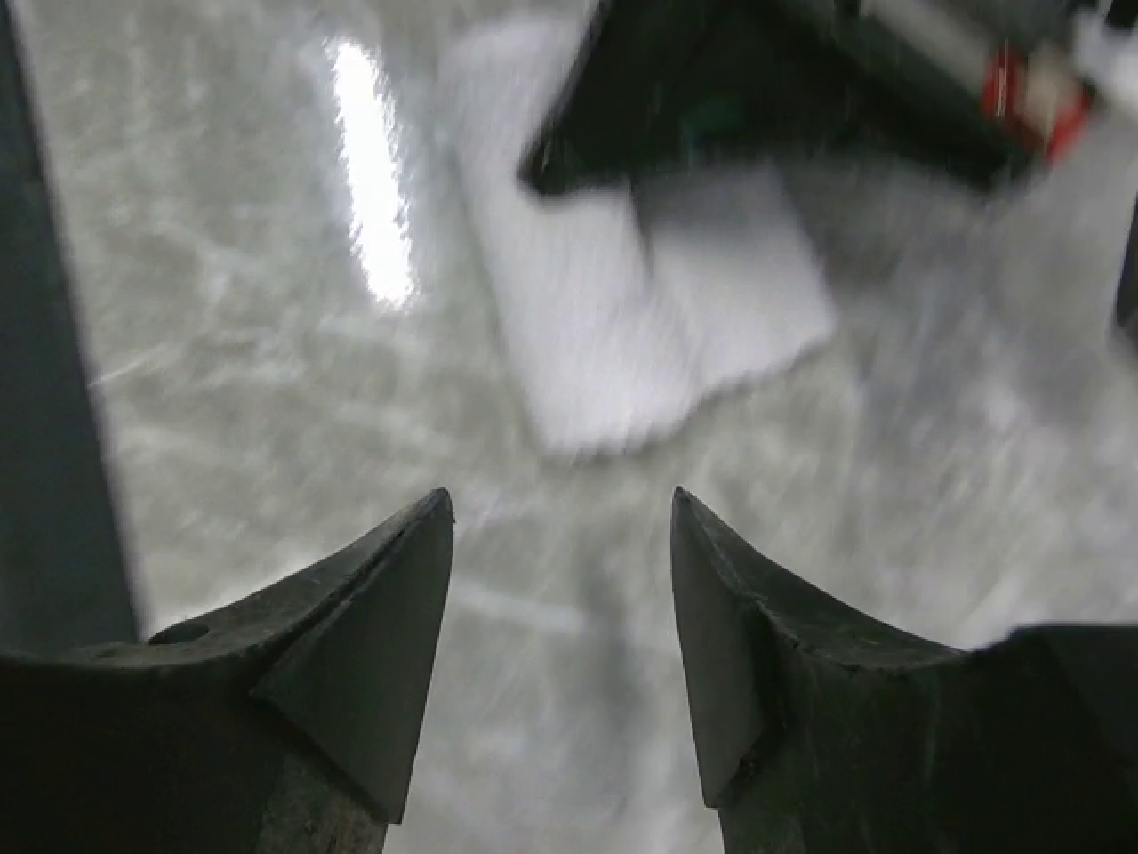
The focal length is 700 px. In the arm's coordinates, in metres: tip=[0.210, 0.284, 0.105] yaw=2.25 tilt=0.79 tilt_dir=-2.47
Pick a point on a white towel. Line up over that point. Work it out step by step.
White towel: pixel (630, 324)
Where the gripper would land: (569, 453)
Gap right in the picture ~ 0.019 m
Gap up in the picture ~ 0.043 m
Picture right, in the arm's axes = (cos(yaw), sin(yaw)) = (cos(2.25), sin(2.25)) = (-0.628, 0.778)
Picture up, in the arm's axes = (-sin(yaw), cos(yaw)) = (-0.778, -0.628)
Move = gap right * picture right + gap up * picture up = 0.019 * (-0.628, 0.778) + 0.043 * (-0.778, -0.628) = (-0.045, -0.012) m
Target = tip + move = (0.210, 0.284) + (-0.045, -0.012) = (0.165, 0.272) m
Length of the move = sqrt((-0.045)**2 + (-0.012)**2) = 0.047 m
Lined up before moving (within 0.02 m)? 0.047 >= 0.02, so no
